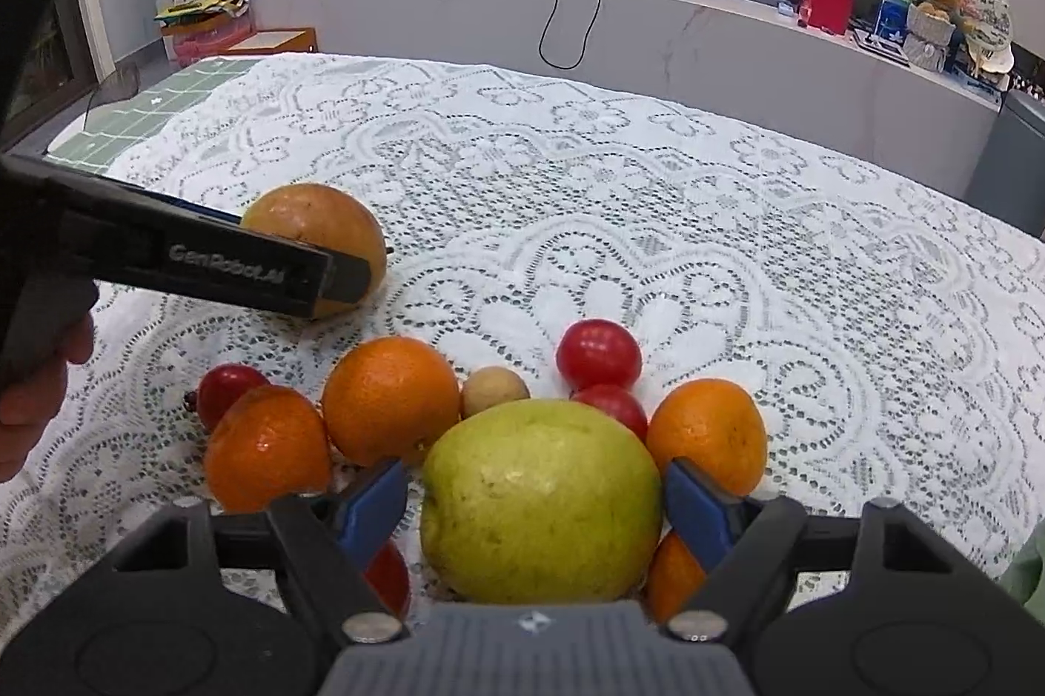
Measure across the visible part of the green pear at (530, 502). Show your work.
Real size ≈ 5.9 cm
Edge pixels: (423, 502), (661, 502)
Size in the image = 661 - 423 = 238 px
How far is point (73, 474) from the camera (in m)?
0.17
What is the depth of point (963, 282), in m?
0.28
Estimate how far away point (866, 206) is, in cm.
33.3
